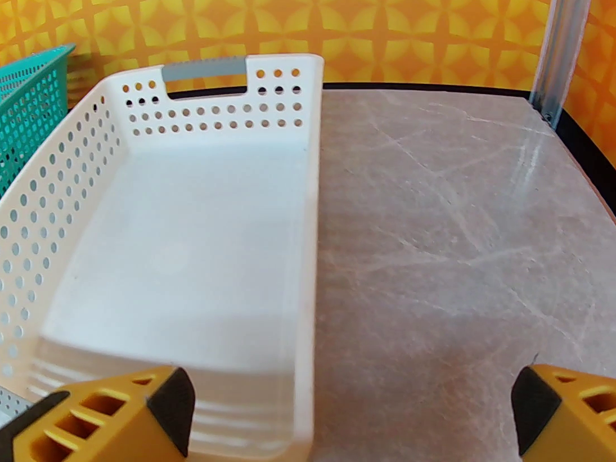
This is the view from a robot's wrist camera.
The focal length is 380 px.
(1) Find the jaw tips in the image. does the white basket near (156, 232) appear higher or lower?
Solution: higher
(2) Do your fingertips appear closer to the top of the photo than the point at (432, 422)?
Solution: yes
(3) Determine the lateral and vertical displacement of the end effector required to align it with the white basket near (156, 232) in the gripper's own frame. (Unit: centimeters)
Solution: left: 14.1; down: 5.4
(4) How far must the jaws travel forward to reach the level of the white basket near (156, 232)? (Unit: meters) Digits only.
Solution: 0.153
